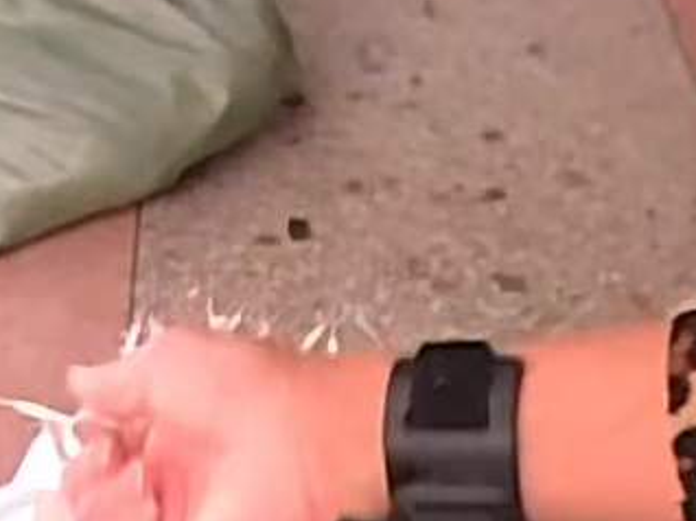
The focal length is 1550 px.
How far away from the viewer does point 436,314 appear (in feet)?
4.182

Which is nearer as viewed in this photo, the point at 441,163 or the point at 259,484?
the point at 259,484

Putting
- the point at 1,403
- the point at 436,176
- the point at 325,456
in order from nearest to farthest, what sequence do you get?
1. the point at 325,456
2. the point at 1,403
3. the point at 436,176

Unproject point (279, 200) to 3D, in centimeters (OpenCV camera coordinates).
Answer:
(-6.1, -5.3, 136.5)

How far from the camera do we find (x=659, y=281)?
1.318m

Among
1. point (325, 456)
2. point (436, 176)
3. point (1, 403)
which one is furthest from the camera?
point (436, 176)

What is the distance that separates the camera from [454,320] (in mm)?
1286

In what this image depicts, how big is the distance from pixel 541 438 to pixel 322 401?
2.44 inches

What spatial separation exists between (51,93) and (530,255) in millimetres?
420

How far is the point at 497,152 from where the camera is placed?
4.809 feet

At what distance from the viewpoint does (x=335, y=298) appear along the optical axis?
1.287m

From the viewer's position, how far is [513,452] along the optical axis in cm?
41.6

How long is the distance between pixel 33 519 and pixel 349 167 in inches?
25.53

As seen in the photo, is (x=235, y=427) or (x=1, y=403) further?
(x=1, y=403)

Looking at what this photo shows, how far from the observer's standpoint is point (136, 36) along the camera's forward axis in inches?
50.12

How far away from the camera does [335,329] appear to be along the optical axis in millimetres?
1260

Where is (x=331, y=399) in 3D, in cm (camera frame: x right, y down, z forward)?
(-0.5, 3.9, 44.1)

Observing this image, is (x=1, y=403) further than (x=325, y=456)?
Yes

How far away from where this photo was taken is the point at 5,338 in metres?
1.208

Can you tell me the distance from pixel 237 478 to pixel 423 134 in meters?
1.069

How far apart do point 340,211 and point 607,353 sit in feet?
3.147

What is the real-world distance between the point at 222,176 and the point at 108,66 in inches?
5.94

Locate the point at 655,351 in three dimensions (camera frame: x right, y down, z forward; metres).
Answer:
(0.079, 0.023, 0.412)
